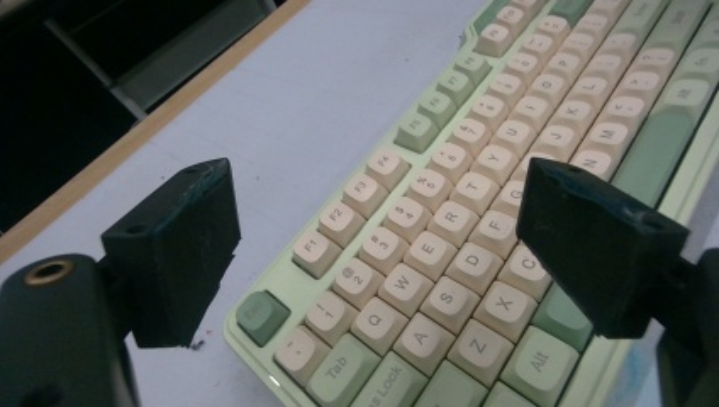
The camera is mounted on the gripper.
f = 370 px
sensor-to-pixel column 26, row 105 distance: 132.6 cm
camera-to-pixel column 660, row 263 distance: 6.6 cm
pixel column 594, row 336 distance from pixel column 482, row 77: 14.9 cm
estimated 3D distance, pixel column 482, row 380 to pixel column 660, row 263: 7.9 cm
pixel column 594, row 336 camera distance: 12.8 cm
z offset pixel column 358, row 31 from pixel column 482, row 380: 23.9 cm
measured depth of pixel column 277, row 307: 16.2 cm
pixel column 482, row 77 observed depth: 21.4 cm
